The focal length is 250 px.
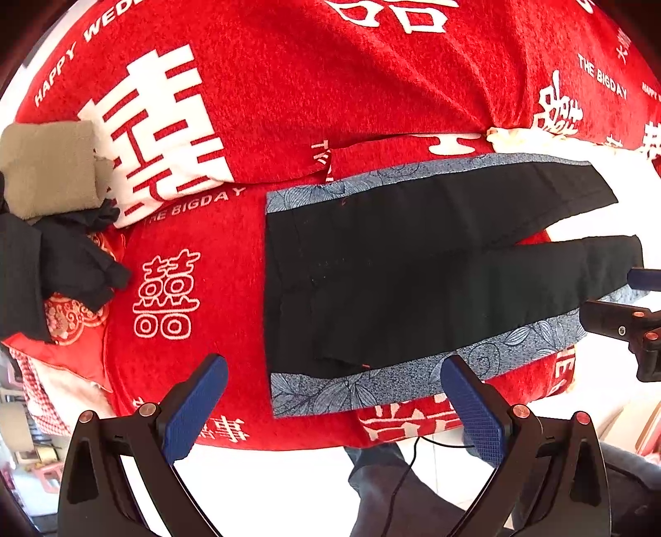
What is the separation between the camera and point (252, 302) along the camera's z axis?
1.271ft

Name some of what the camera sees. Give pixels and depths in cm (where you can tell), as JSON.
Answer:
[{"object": "red blanket", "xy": [310, 103], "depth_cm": 36.0}, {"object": "crumpled black garment", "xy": [62, 260]}, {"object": "folded khaki cloth", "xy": [49, 165]}]

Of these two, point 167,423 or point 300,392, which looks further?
point 300,392

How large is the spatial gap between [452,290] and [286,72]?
0.426m

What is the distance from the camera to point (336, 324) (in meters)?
0.338

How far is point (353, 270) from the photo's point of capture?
36.4 centimetres

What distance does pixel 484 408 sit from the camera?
0.070 meters

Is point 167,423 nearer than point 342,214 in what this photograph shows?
Yes

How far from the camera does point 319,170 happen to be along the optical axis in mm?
478

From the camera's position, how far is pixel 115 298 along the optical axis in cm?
42.8

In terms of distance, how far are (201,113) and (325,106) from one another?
223 millimetres

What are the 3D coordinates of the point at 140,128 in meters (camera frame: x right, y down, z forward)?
(-0.366, -0.291, 0.316)

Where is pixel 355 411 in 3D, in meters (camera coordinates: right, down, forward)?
(0.034, 0.194, 0.343)

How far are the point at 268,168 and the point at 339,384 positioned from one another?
0.398 metres

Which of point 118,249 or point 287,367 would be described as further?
point 118,249

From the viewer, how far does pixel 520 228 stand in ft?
1.085

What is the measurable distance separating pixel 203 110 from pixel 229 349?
1.360ft

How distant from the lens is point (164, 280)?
0.425 metres
